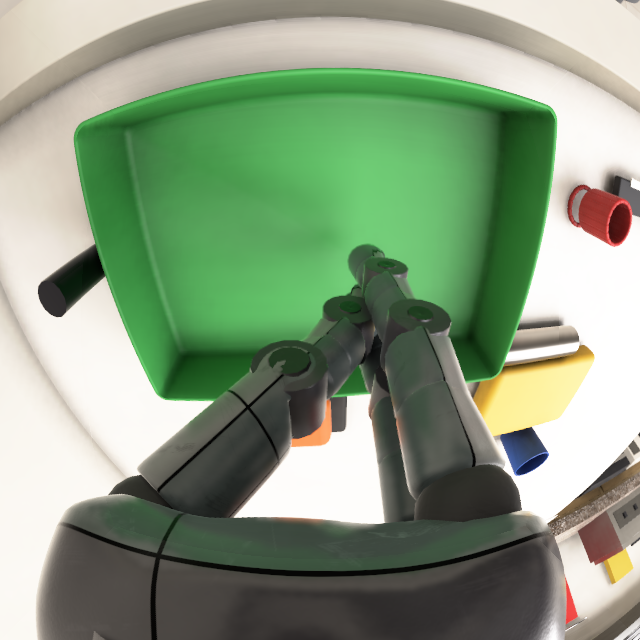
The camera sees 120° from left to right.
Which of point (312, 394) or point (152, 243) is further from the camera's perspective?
point (152, 243)

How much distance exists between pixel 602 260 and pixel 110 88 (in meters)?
0.40

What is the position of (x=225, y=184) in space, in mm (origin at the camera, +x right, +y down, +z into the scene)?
(-53, -76, 153)

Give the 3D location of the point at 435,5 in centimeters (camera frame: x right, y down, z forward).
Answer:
(5.4, -14.6, 7.9)

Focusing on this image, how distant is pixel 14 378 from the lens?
0.597 feet

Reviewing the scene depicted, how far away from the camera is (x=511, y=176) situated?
0.14m

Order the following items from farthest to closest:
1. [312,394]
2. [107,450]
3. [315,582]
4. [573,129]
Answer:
[107,450] → [573,129] → [312,394] → [315,582]

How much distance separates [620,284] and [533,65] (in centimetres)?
23.0

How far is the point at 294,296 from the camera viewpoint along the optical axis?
19.4cm

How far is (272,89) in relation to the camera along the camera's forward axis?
111mm

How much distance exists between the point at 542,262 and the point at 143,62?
302 mm

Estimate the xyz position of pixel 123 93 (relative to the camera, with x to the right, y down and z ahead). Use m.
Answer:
(-0.115, -0.133, 0.116)

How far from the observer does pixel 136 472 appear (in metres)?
0.33

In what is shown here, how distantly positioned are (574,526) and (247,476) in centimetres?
212.7

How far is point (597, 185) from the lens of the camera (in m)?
0.15

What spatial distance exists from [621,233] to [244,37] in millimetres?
271

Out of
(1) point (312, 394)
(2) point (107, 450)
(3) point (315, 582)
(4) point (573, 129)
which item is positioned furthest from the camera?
(2) point (107, 450)

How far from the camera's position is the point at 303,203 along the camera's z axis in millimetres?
162

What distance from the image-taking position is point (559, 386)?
0.23 meters

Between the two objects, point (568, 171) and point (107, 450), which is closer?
point (568, 171)

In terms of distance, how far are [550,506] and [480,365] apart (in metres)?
0.90

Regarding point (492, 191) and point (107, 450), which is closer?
point (492, 191)

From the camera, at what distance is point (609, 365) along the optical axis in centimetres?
26.6
